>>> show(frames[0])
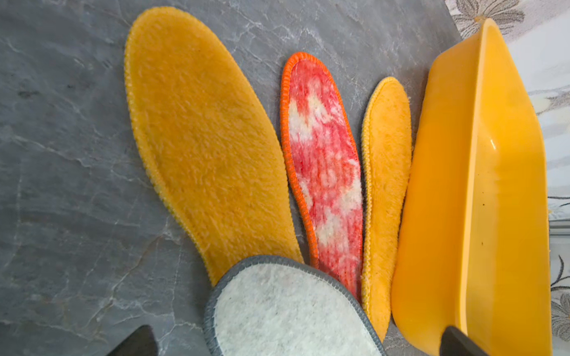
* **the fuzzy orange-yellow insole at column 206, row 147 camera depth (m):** 0.154
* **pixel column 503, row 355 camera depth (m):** 0.318
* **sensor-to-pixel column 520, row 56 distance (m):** 0.453
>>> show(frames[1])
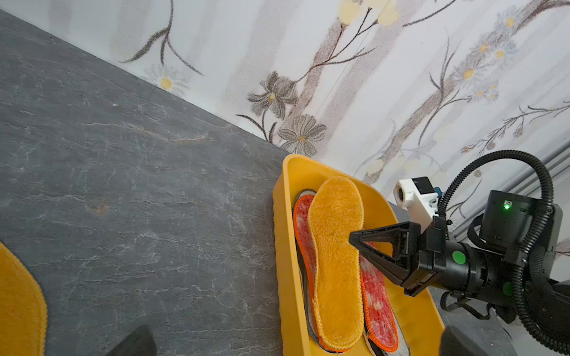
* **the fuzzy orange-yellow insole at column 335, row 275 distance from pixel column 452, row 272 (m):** 0.132
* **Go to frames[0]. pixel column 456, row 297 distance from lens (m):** 0.186
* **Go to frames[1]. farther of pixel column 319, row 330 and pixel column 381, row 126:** pixel column 381, row 126
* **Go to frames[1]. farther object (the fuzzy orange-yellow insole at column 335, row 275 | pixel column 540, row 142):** pixel column 540, row 142
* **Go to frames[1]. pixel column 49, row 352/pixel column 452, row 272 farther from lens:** pixel column 452, row 272
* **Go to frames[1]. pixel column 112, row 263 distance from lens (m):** 0.282
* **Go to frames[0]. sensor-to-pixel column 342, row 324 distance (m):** 0.177
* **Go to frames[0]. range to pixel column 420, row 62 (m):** 0.336
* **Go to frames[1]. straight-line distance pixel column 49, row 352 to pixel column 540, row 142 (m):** 0.957
